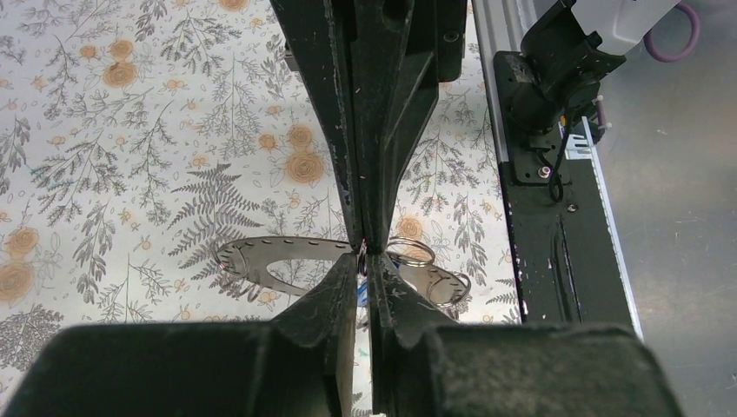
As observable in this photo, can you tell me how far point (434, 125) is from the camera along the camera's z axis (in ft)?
1.553

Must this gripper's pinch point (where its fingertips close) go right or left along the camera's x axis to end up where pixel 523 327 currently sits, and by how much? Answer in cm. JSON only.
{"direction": "right", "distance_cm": 1.6}

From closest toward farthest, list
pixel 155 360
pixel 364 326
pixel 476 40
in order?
pixel 155 360 → pixel 364 326 → pixel 476 40

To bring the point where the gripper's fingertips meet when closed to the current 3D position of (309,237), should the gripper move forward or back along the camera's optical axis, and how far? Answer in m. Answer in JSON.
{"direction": "forward", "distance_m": 0.260}

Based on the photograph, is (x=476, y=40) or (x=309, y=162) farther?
(x=476, y=40)

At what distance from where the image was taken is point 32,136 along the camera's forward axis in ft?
1.392

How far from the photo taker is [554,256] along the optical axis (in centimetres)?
42.3

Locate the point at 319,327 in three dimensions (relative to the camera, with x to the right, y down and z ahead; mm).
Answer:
(-10, 22, 72)

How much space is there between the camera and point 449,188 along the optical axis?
0.445m

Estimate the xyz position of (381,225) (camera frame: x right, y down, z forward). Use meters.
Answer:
(0.004, 0.005, 0.133)

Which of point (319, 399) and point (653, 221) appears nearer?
point (319, 399)

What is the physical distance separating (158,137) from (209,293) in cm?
19.8

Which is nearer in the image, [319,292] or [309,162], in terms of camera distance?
[319,292]

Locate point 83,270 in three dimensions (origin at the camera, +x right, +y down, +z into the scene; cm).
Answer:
(-29.3, 6.0, 37.8)

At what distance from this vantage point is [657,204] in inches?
17.99

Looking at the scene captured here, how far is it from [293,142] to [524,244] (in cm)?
29.6

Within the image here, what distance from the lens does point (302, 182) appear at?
432 mm

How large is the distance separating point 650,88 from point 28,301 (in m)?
0.795

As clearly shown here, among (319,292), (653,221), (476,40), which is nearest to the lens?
(319,292)

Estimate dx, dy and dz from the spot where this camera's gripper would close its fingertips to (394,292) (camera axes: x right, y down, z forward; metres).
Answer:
(0.008, 0.002, -0.052)

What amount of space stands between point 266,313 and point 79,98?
35.0 centimetres

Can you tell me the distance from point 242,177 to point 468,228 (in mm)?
266

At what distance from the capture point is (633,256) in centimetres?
43.0

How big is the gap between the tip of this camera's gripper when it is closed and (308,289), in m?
0.257

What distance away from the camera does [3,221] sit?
38.9cm

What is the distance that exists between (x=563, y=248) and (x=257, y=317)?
1.137 ft

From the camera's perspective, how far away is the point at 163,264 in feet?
1.270
